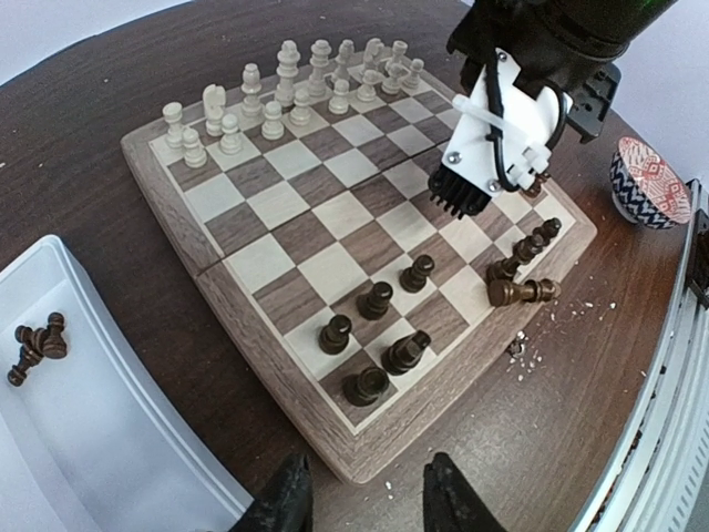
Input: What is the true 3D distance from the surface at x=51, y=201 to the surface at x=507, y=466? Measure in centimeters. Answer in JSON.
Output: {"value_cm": 38.4}
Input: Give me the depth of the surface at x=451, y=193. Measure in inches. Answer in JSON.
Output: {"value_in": 7.5}
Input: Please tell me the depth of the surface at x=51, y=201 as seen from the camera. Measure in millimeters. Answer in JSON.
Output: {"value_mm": 219}
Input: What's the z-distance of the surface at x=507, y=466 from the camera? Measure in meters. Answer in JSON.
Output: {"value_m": 0.205}
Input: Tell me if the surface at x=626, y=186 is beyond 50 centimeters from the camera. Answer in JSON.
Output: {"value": false}
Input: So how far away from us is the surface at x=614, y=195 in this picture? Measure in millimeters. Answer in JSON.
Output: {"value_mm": 348}
